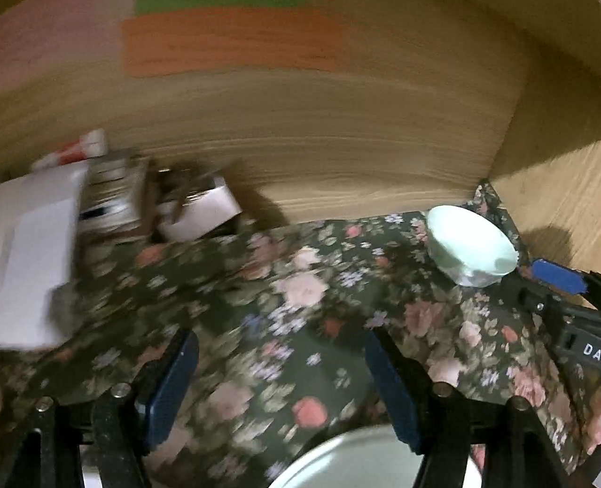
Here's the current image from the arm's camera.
[request] what is distance of point x=103, y=157 to the camera
[reply] Roughly 23.7 centimeters
[request] Does point x=514, y=180 or point x=220, y=41 sit farther from the camera?
[reply] Point x=514, y=180
[request] Could you check which is nearer to the camera, point x=345, y=191 or point x=144, y=97?
[reply] Point x=144, y=97
[request] Which object, point x=386, y=276 or point x=193, y=81, has more distance to the camera?
[reply] Point x=386, y=276
